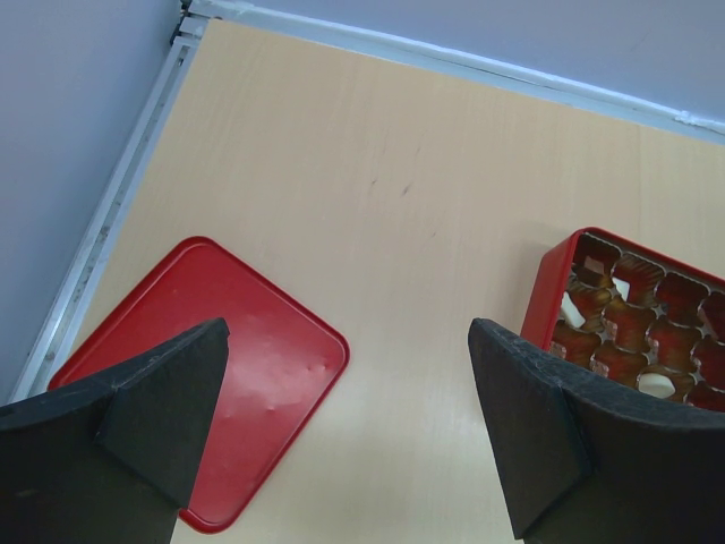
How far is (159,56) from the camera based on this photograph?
0.490 meters

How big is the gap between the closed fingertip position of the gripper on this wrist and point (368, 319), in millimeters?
256

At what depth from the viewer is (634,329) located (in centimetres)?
40.0

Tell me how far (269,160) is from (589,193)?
1.113 ft

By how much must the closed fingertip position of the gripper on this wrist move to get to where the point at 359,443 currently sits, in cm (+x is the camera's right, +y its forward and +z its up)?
(0.1, 22.1, -12.2)

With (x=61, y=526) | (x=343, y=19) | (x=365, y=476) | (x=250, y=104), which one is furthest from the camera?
(x=343, y=19)

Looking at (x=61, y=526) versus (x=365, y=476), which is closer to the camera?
(x=61, y=526)

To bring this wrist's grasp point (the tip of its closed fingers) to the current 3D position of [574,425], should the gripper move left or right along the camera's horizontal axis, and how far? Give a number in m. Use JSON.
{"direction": "right", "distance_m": 0.042}

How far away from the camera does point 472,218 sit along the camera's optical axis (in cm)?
44.7

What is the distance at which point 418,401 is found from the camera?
0.386 meters

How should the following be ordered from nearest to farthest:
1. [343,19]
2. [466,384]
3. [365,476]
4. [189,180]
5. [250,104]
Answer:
1. [365,476]
2. [466,384]
3. [189,180]
4. [250,104]
5. [343,19]

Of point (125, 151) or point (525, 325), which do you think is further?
point (125, 151)

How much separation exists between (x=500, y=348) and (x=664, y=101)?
0.567 meters

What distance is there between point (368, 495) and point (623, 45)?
52.0cm

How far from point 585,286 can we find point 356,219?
22.1cm

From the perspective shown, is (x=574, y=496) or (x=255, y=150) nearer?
(x=574, y=496)

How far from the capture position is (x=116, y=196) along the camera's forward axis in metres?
0.434

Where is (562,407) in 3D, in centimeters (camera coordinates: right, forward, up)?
(3.6, 8.2, -2.4)

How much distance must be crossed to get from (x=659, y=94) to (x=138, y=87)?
0.593 meters

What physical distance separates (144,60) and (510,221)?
424 mm

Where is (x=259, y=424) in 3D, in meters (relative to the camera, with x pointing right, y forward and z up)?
(-0.087, 0.365, -0.121)

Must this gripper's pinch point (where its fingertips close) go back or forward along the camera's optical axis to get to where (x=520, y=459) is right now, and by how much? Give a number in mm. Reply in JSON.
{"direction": "back", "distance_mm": 45}

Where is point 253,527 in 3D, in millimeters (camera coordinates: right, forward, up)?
(-88, 343, -195)

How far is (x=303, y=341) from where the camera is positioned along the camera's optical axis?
1.281 ft

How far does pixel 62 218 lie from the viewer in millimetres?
401

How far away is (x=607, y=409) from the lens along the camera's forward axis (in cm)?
7.1

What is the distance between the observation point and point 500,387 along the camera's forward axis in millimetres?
120
